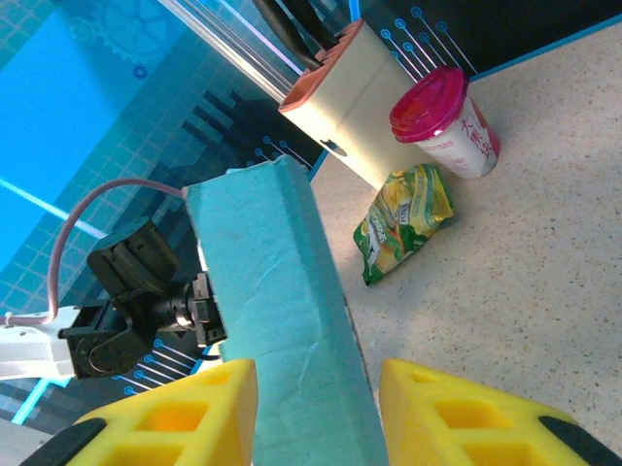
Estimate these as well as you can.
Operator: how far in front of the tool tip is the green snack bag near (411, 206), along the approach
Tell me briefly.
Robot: 0.332 metres from the fingertips.
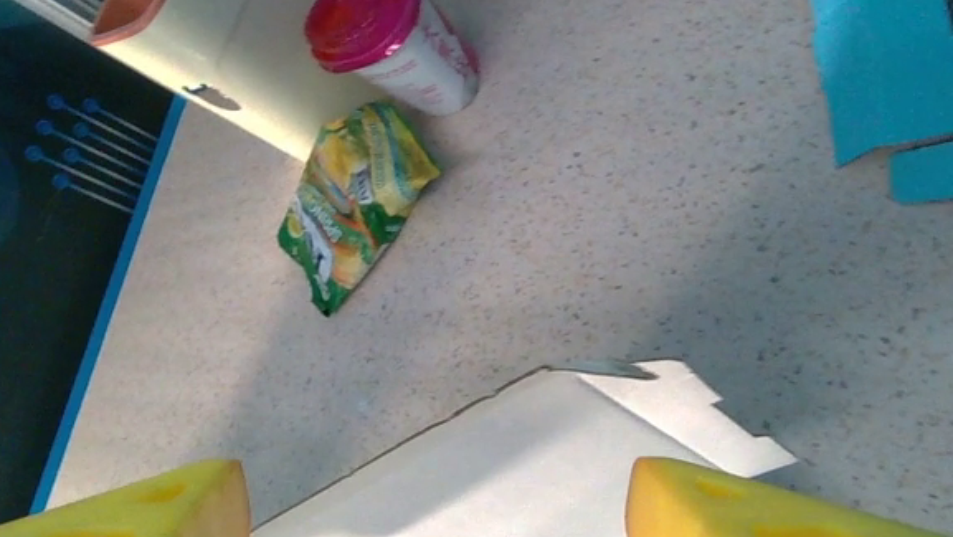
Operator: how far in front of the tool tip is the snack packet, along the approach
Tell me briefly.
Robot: 0.363 metres from the fingertips.
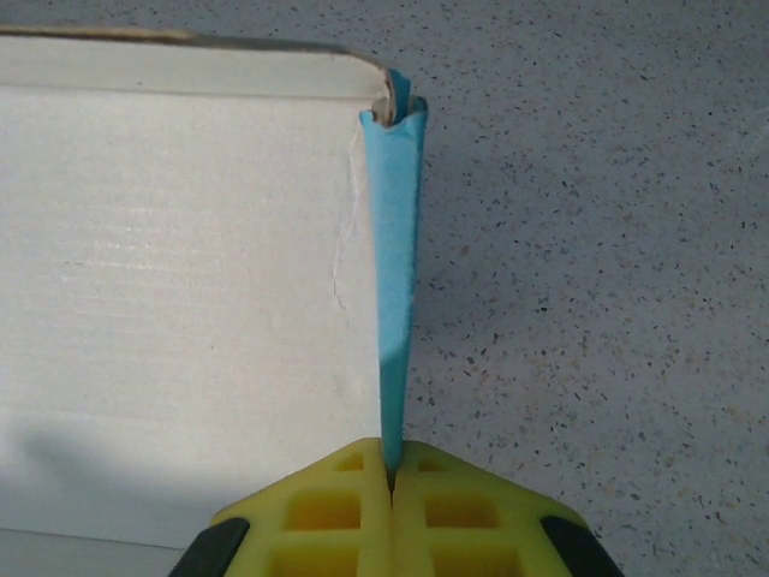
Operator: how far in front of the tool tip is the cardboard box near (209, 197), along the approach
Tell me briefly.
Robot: 0.041 metres from the fingertips.
